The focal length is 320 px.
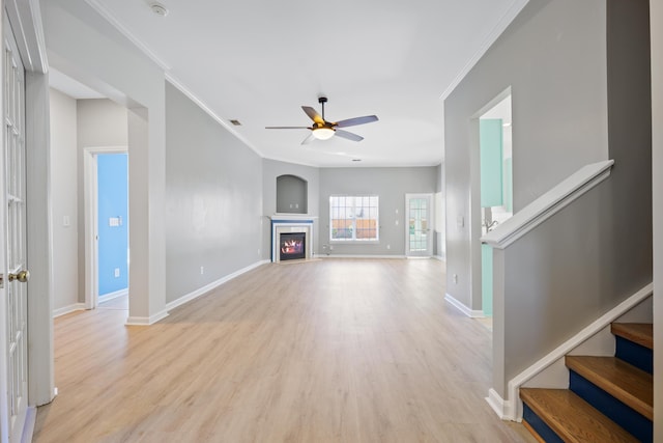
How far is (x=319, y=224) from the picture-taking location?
982 centimetres

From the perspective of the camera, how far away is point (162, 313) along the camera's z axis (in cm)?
351

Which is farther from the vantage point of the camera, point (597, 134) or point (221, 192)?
point (221, 192)

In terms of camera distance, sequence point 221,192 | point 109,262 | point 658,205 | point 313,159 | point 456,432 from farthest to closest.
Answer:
point 313,159
point 221,192
point 109,262
point 456,432
point 658,205

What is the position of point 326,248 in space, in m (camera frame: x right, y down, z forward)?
(-0.14, 0.83, 9.75)

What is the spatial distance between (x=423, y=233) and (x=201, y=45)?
806 centimetres

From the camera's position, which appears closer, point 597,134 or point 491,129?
point 597,134

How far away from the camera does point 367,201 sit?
32.4 feet

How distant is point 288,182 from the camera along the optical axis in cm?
970

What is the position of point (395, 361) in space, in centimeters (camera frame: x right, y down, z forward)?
(50, 109, 247)

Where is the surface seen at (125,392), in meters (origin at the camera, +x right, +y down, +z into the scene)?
(-1.31, 1.09, 2.03)

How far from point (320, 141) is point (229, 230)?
2.73 metres

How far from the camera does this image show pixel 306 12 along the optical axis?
2.64 meters

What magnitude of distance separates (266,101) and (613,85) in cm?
391

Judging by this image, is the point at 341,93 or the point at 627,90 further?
the point at 341,93

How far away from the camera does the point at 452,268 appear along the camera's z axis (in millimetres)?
4078

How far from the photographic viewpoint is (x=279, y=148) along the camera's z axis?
757cm

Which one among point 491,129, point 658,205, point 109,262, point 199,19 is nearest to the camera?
point 658,205

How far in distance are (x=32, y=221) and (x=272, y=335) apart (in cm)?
197

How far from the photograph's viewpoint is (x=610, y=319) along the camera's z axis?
1688 mm

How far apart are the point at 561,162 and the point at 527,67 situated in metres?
0.89

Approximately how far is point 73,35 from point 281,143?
4769 mm

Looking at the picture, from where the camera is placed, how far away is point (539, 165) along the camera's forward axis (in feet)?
7.53
